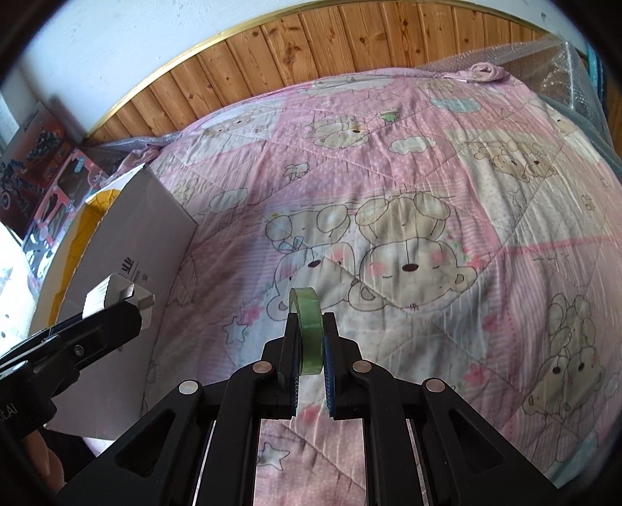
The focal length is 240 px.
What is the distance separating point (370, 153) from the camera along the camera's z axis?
0.285 metres

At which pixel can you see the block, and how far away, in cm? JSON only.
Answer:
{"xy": [113, 298], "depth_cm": 8.6}

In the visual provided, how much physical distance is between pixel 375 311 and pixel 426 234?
87 millimetres

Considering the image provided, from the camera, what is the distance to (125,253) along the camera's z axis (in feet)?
0.638

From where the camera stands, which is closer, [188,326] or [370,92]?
[188,326]

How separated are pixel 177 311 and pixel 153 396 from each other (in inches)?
4.12

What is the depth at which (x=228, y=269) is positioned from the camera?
24.7 cm

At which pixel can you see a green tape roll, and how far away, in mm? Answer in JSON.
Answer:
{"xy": [309, 331], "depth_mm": 106}

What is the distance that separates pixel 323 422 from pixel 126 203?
0.273 meters

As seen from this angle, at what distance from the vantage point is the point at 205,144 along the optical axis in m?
0.466

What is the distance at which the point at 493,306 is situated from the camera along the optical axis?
0.486ft

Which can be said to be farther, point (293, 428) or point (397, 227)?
point (397, 227)

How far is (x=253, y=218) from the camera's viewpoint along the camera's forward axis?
28.1 centimetres

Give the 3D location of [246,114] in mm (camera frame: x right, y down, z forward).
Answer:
(-153, -353, 502)

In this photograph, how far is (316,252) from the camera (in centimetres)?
22.8

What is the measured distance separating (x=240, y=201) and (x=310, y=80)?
416 millimetres

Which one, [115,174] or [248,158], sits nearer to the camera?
[248,158]

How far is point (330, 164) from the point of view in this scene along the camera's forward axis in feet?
0.957

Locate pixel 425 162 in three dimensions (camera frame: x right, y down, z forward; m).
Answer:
(0.143, -0.117, 0.251)

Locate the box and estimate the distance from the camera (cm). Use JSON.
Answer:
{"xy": [136, 234], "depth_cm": 20.8}
